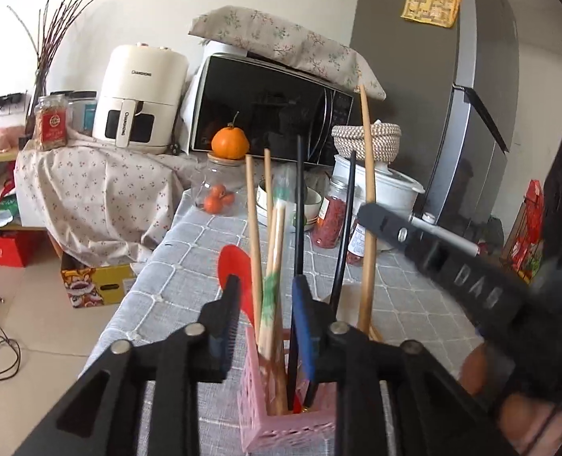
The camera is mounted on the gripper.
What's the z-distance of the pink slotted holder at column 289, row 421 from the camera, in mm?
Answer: 103 mm
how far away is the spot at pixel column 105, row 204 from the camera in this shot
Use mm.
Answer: 479 mm
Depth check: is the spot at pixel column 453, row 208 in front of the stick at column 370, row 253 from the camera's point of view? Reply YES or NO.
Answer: NO
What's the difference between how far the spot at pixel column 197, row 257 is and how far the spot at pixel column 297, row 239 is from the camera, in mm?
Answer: 227 mm
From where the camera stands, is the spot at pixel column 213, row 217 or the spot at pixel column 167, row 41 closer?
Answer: the spot at pixel column 213, row 217
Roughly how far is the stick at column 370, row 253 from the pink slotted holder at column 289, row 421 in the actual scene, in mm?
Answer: 111 mm
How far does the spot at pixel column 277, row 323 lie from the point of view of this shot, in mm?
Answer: 149 mm
